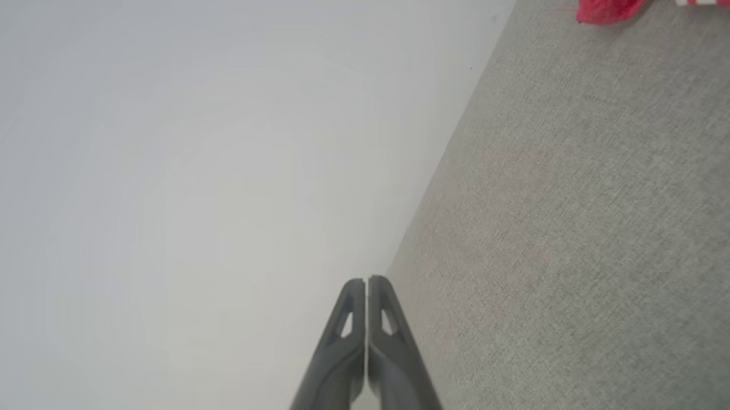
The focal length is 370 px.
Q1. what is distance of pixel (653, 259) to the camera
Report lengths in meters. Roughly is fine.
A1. about 0.15 m

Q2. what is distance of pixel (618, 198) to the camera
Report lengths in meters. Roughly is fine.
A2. about 0.17 m

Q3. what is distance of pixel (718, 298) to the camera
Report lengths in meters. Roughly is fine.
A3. about 0.12 m

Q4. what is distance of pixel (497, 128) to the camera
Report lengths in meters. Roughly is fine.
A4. about 0.30 m

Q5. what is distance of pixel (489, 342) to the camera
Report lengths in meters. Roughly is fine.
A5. about 0.23 m

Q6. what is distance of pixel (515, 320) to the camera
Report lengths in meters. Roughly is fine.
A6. about 0.21 m

